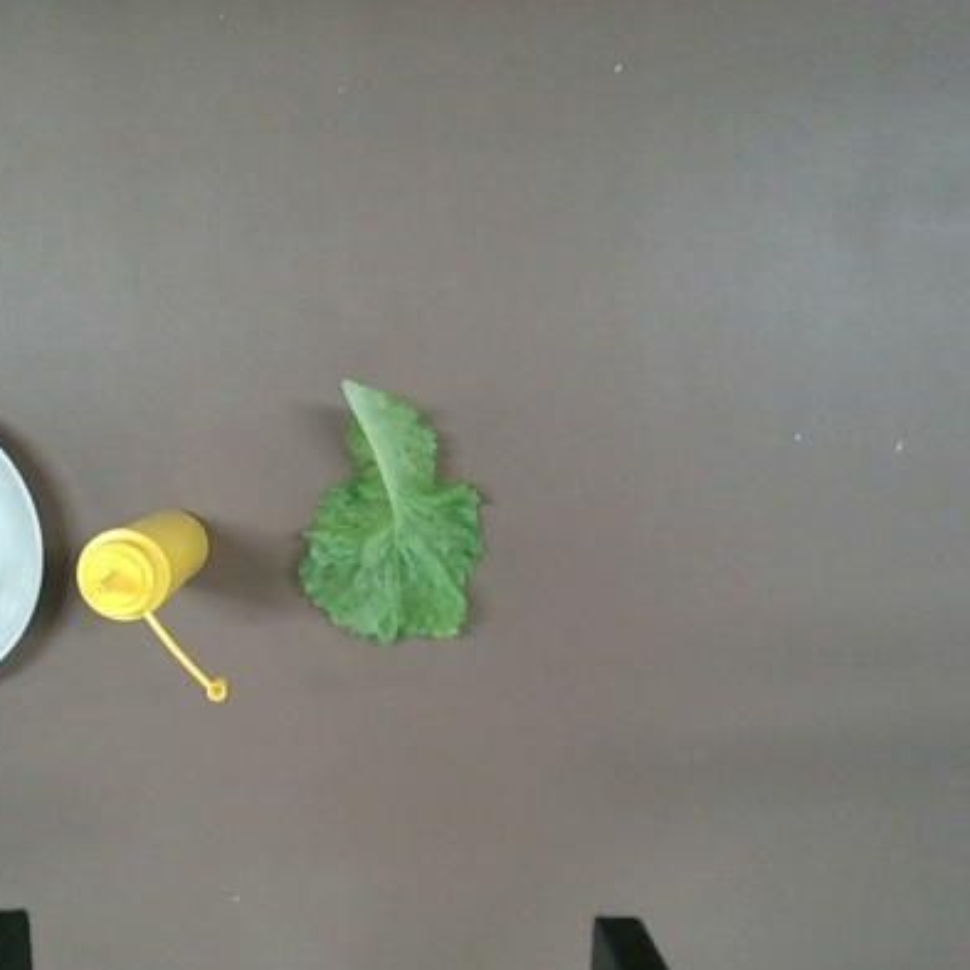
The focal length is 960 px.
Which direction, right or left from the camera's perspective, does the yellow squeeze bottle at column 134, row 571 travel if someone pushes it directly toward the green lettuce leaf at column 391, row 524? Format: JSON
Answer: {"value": "right"}
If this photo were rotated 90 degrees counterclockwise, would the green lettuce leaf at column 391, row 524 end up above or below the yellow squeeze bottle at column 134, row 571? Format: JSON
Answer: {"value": "above"}
